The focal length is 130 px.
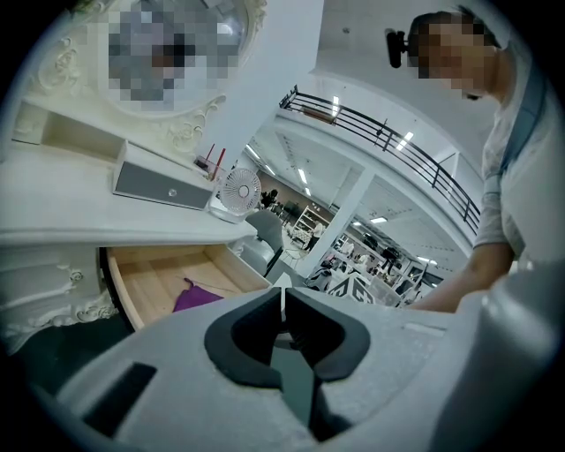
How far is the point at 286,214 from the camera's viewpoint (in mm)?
4444

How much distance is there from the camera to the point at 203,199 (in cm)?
34.8

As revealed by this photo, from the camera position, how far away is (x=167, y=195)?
24.6 cm

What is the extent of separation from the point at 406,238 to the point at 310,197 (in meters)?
3.429

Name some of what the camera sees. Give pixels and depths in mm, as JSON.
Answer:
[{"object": "purple cloth", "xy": [196, 297], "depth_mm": 251}]

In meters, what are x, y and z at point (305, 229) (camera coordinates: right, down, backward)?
(0.746, 0.208, -4.223)

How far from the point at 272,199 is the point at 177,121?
3451 mm

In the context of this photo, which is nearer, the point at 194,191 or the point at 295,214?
the point at 194,191

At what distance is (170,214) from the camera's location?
9.54 inches

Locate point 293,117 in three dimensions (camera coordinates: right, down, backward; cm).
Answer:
(24.5, -235.6, -253.9)

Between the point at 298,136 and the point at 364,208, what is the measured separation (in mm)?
2946

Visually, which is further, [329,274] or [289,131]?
[289,131]

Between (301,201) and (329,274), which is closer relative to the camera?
(329,274)

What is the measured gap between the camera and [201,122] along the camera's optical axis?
16.84 inches

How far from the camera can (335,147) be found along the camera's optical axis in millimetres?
2332

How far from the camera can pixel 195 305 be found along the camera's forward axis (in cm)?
23.4

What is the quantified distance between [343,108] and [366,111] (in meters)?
0.633

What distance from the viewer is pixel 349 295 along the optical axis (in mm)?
153
